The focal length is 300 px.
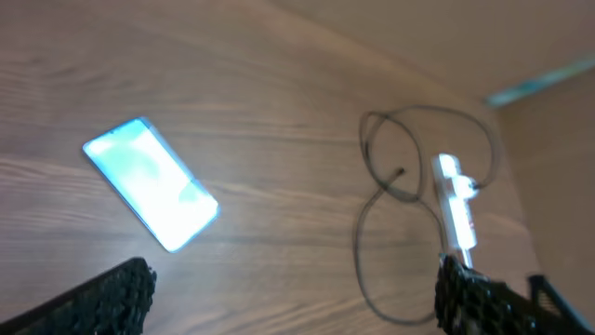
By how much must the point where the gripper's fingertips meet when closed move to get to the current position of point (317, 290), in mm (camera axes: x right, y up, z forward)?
(29, -148, 351)

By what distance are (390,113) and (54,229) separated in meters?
0.62

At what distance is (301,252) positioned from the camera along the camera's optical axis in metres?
0.45

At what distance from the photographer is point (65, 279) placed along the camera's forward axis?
299 mm

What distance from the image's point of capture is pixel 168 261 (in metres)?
0.35

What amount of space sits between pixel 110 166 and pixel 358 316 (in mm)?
409

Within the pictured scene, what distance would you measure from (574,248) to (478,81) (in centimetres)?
51.5

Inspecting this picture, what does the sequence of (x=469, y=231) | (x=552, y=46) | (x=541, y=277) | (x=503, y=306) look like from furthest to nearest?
(x=552, y=46) → (x=469, y=231) → (x=541, y=277) → (x=503, y=306)

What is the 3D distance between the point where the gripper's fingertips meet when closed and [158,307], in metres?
0.31

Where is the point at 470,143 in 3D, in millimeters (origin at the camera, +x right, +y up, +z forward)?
(482, 68, 839)

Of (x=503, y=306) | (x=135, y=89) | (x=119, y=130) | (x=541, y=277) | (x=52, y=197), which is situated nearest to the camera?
(x=503, y=306)

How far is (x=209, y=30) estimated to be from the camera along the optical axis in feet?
1.59

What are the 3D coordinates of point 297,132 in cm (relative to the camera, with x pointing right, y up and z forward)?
(-0.2, 6.0, 51.5)

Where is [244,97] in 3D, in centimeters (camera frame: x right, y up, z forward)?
(-8.5, 11.2, 48.1)

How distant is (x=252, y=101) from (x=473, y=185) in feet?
1.66

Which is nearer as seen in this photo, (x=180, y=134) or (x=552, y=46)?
(x=180, y=134)

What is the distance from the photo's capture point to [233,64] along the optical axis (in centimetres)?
48.8

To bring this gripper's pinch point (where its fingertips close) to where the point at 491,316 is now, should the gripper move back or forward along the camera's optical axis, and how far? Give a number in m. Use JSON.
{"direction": "back", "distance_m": 0.023}

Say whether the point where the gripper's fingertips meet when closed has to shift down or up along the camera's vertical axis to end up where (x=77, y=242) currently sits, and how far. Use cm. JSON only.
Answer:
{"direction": "down", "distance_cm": 4.4}

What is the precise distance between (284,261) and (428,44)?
24.14 inches

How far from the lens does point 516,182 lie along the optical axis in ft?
3.03

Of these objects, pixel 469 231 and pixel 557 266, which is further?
pixel 557 266

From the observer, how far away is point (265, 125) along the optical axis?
485 mm

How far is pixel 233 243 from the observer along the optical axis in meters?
0.40

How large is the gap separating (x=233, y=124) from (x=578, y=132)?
939mm

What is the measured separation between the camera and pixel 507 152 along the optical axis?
37.53 inches

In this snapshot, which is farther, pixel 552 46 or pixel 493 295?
pixel 552 46
